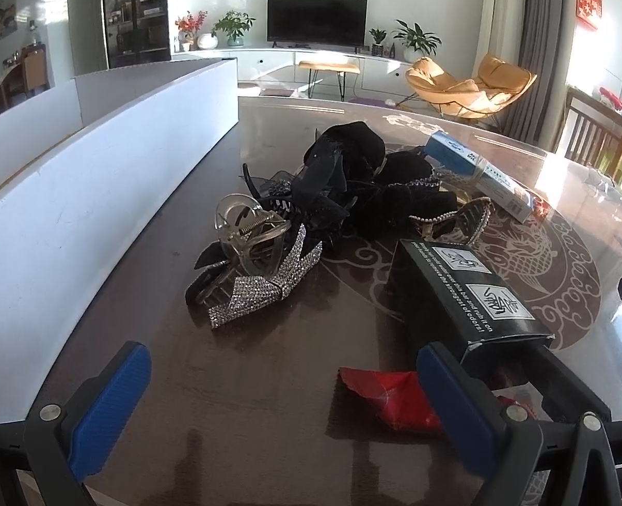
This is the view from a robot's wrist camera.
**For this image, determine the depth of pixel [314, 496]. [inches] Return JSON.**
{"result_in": 4.3}

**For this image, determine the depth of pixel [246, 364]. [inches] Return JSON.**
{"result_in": 6.2}

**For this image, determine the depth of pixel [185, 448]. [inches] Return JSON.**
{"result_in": 4.7}

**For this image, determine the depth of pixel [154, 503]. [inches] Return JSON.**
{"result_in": 3.7}

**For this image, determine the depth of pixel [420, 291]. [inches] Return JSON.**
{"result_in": 6.4}

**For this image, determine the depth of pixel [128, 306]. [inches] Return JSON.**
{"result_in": 6.9}

